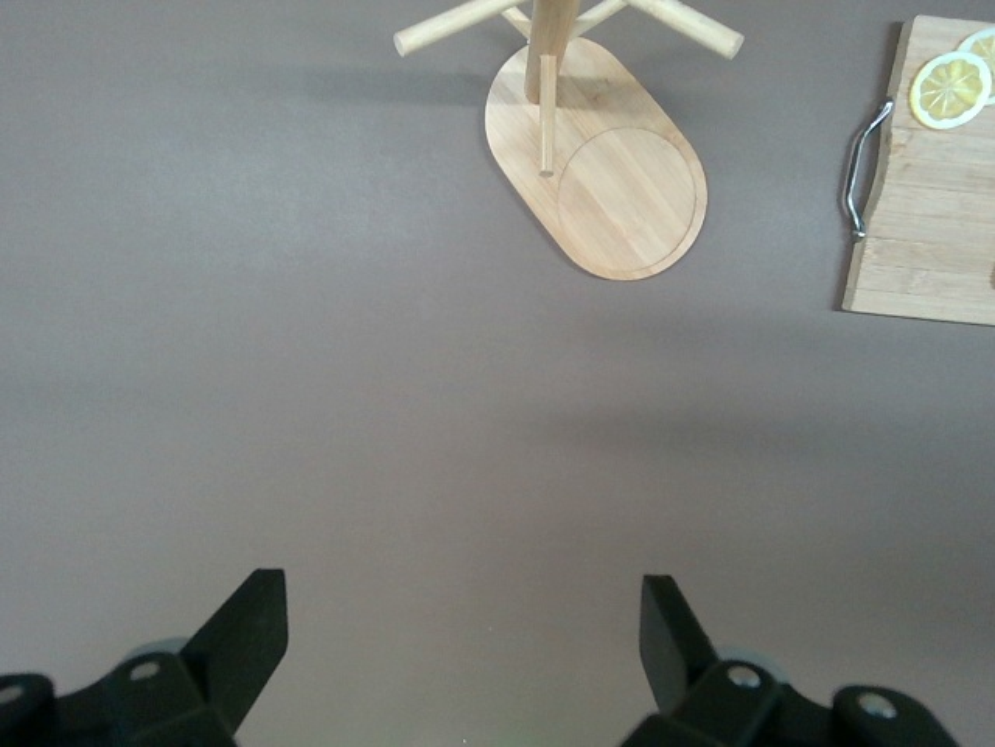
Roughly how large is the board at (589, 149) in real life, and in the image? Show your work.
Actual size ≈ 21.9 cm
Endpoints: (515, 54), (676, 261)
Apparent size = √((676 - 515)² + (261 - 54)²) = 262 px
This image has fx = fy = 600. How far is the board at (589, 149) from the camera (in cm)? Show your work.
Depth = focal length × actual size / apparent size = 600 × 21.9 / 262 = 50.2 cm
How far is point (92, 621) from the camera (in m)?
0.613
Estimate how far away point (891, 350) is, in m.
0.554
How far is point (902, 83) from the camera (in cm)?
49.0
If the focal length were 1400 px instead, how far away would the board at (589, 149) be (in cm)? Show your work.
Depth = focal length × actual size / apparent size = 1400 × 21.9 / 262 = 117.0 cm
